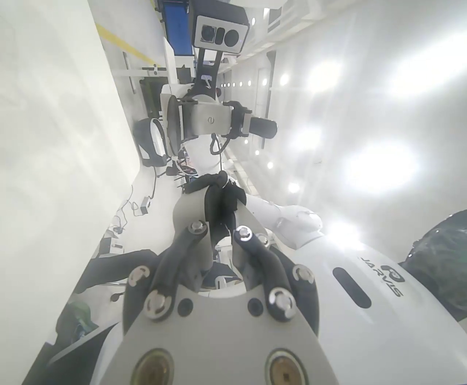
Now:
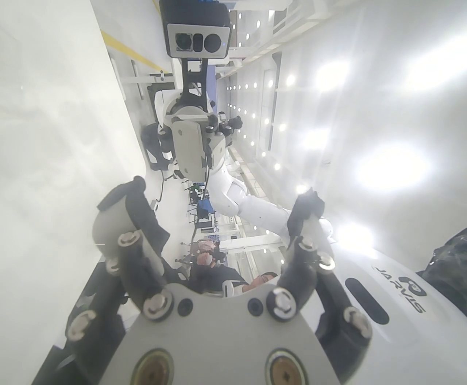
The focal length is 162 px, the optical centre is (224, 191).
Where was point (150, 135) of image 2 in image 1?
[143, 130]
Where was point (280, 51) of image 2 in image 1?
[275, 49]
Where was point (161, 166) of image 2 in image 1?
[153, 163]
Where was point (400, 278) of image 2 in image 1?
[382, 267]
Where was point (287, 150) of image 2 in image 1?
[280, 149]
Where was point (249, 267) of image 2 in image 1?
hidden
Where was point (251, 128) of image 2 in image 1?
hidden
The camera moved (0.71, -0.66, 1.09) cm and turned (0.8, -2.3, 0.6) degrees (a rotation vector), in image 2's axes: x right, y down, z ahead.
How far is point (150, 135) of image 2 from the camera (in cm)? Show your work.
Match in image 1: (143, 130)
Lens distortion: small
Without the rotation = (143, 130) rotated by (-0.8, 2.3, -0.6) degrees = (151, 134)
Disparity in x = 151 - 150 = 1 px, too small to triangulate
Estimated depth ≈ 216.6 cm
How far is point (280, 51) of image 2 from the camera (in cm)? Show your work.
Match in image 1: (275, 49)
Lens distortion: small
Without the rotation = (275, 49) rotated by (-0.8, 2.3, -0.6) degrees = (280, 51)
Disparity in x = 280 - 280 = 0 px, too small to triangulate
Estimated depth ≈ 486.3 cm
